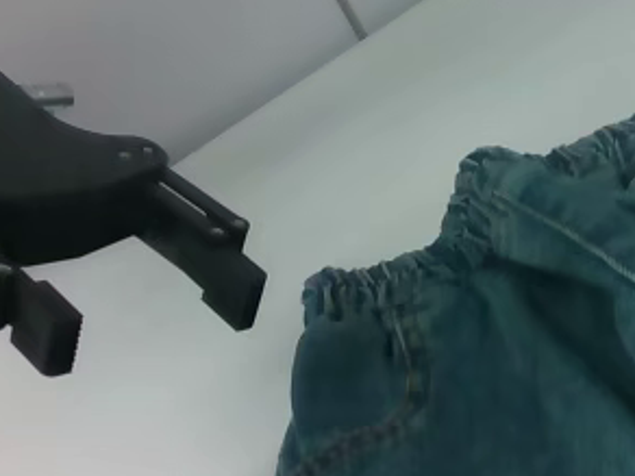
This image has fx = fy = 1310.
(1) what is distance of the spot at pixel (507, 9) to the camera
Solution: roughly 0.804 m
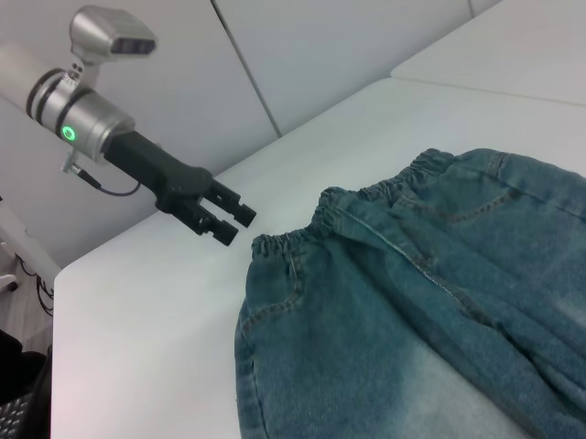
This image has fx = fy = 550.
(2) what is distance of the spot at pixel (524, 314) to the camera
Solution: roughly 0.356 m
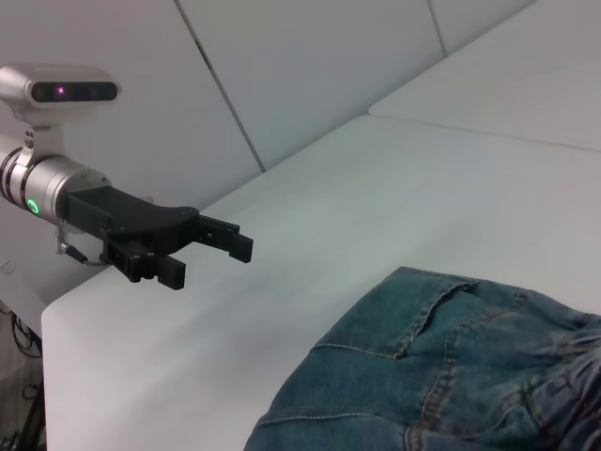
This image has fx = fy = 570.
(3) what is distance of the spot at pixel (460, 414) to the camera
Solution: roughly 0.362 m
